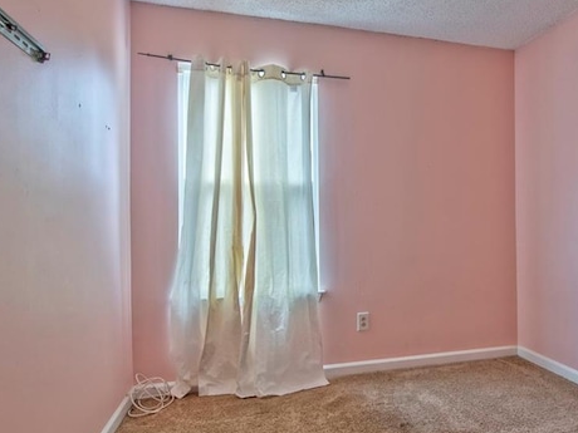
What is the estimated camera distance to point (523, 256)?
2.76 metres

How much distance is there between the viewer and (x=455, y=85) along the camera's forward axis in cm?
278

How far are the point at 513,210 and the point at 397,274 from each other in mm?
1071

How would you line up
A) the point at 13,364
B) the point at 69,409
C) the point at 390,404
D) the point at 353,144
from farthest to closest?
the point at 353,144 → the point at 390,404 → the point at 69,409 → the point at 13,364

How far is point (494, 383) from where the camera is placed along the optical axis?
7.58 ft

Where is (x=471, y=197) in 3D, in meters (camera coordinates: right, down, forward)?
(1.37, -0.14, 2.78)

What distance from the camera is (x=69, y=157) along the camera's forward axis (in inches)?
61.6

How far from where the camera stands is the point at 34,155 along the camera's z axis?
131 centimetres

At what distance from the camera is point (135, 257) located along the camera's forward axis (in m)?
2.39

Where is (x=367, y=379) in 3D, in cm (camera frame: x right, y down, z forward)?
(52, 108, 246)

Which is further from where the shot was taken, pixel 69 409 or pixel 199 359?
pixel 199 359

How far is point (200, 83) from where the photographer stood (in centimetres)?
238

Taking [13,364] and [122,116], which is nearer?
[13,364]

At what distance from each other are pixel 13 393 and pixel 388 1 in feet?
8.27

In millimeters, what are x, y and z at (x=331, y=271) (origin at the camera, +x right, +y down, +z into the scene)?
(291, 375, 2574)

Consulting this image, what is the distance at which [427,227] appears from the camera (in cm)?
272

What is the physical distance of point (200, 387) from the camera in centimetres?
229

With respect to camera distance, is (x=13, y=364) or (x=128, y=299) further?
(x=128, y=299)

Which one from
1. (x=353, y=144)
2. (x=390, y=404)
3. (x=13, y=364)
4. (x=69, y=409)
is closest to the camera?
(x=13, y=364)

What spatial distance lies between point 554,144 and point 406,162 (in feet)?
3.24

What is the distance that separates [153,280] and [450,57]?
2.55 m

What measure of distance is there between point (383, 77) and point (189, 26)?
1291mm

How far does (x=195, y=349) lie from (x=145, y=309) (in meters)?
0.39
